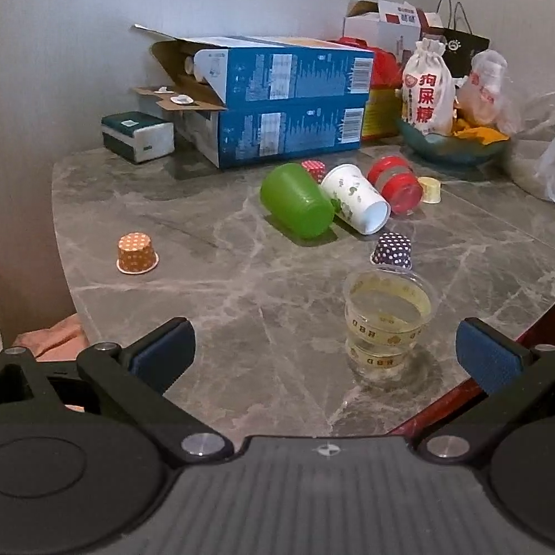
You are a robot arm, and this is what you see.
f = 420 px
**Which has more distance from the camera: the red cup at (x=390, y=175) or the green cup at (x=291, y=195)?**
the red cup

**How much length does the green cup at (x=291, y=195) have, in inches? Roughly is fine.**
about 4 inches

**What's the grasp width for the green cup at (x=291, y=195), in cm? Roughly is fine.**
about 6 centimetres

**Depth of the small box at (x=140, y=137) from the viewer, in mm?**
about 657 millimetres

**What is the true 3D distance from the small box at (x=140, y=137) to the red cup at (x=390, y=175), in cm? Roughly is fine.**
about 43 centimetres

